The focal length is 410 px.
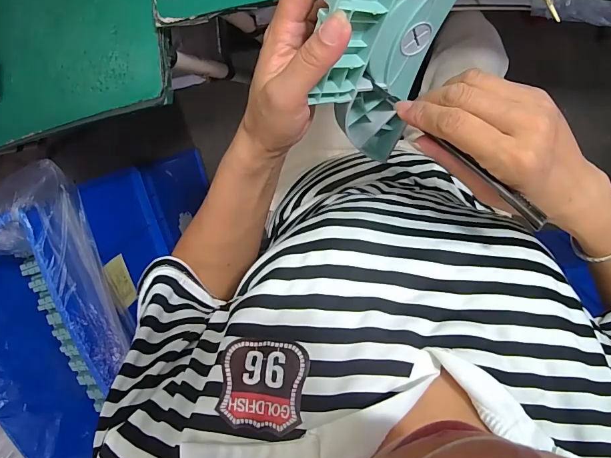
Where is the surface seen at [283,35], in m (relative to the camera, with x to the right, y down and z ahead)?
(-0.015, -0.119, 0.233)

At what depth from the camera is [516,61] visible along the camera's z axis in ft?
3.170

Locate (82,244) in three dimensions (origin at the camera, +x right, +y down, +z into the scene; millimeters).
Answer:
(-391, 28, 643)

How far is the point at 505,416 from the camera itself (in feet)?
0.619

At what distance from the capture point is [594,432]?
0.175 metres

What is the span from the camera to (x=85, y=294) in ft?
2.058

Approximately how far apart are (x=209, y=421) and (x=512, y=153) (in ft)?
0.701

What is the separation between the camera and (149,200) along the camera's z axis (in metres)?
0.913

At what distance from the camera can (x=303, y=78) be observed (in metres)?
0.215

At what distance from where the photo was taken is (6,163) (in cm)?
131.0

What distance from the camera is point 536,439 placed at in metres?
0.181

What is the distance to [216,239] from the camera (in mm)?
346

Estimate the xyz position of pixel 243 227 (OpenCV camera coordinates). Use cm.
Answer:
(-5.2, -0.1, 34.3)

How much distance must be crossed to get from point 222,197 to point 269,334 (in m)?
0.128

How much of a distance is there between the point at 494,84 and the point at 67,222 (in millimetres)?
656

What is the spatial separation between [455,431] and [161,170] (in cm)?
98.3
